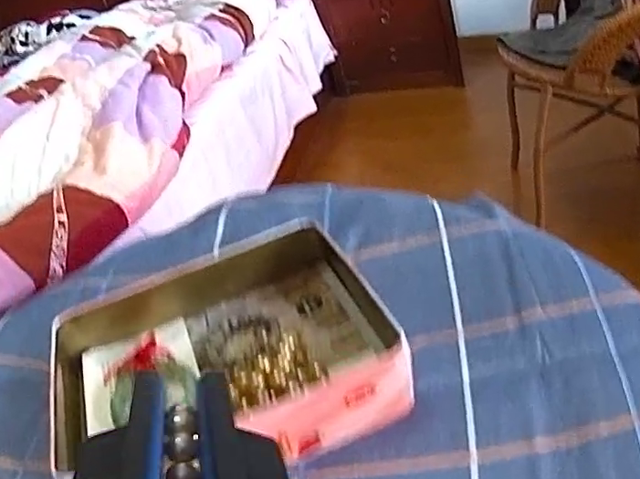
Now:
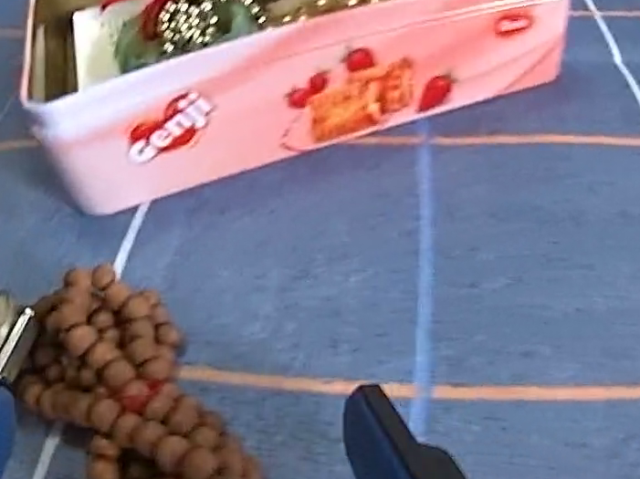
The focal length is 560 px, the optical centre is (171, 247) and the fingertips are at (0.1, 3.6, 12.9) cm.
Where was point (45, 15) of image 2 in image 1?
[61, 359]
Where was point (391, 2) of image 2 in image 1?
[274, 396]
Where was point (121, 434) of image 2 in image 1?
out of view
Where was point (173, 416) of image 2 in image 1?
out of view
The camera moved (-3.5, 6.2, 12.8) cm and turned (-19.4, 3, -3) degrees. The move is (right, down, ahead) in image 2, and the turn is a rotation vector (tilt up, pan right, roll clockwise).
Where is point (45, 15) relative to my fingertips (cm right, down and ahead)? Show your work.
Same point in image 1: (61, 359)
Lens distortion: too large to triangulate
Depth ≈ 22.6 cm
Right of the camera ≈ -5.6 cm
Down from the camera ≈ -10.2 cm
From the fingertips = (right, down, depth) - fingertips = (-5.6, -10.2, 22.6) - (0.1, 3.6, 12.9) = (-5.7, -13.8, 9.7) cm
Between the fingers? no
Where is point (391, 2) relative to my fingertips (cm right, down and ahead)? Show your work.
Same point in image 1: (274, 396)
Lens distortion: too large to triangulate
Depth ≈ 14.4 cm
Right of the camera ≈ 6.4 cm
Down from the camera ≈ -7.2 cm
From the fingertips = (right, down, depth) - fingertips = (6.4, -7.2, 14.4) - (0.1, 3.6, 12.9) = (6.3, -10.8, 1.5) cm
Between the fingers? no
